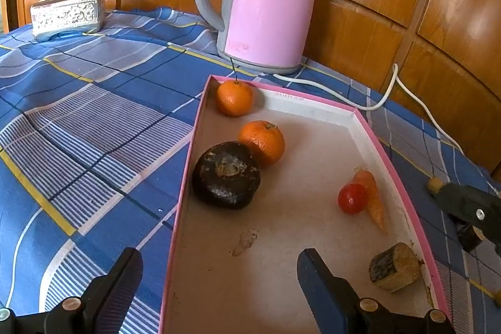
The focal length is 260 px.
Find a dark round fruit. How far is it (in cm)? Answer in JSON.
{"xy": [226, 175], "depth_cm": 17.5}
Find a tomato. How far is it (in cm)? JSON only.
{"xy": [353, 194], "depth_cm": 18.8}
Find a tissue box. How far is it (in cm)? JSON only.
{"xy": [81, 10], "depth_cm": 42.5}
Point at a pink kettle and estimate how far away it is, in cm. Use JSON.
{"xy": [262, 24], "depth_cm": 32.4}
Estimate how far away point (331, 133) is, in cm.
28.4
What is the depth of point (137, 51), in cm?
38.4
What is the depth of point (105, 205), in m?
0.17
